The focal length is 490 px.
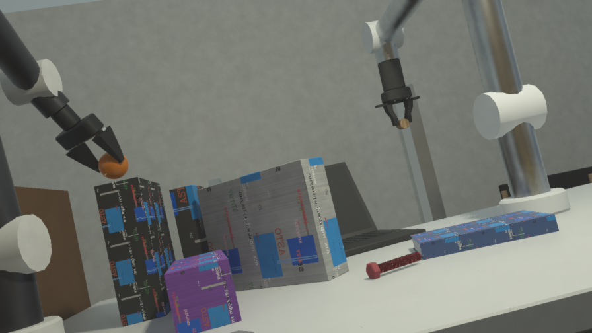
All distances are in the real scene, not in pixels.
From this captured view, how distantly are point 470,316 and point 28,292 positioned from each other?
54.9cm

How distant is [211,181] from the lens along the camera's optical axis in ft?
7.229

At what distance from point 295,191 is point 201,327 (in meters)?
0.225

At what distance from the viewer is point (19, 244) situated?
609 millimetres

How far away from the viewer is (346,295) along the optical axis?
53.1 cm

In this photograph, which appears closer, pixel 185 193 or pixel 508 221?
pixel 508 221

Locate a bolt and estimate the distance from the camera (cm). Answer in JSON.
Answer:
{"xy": [391, 265], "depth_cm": 59.7}

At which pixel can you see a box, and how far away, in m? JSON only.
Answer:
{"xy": [201, 293], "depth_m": 0.522}

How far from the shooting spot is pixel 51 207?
38.81 inches

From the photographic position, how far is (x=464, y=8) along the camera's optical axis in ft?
2.763

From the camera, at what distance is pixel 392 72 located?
1250 millimetres

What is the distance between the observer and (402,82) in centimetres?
125.7

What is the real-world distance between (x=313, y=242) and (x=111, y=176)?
0.601m

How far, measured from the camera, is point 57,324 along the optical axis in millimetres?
636

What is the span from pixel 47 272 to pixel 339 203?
24.02 inches

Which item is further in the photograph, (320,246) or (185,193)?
(185,193)

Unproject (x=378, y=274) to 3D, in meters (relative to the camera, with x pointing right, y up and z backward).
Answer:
(0.100, -0.130, -0.586)

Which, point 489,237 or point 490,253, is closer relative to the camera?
point 490,253

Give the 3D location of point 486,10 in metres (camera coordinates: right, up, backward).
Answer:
(0.317, 0.260, -0.808)

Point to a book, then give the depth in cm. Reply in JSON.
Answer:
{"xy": [483, 233], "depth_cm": 63.1}
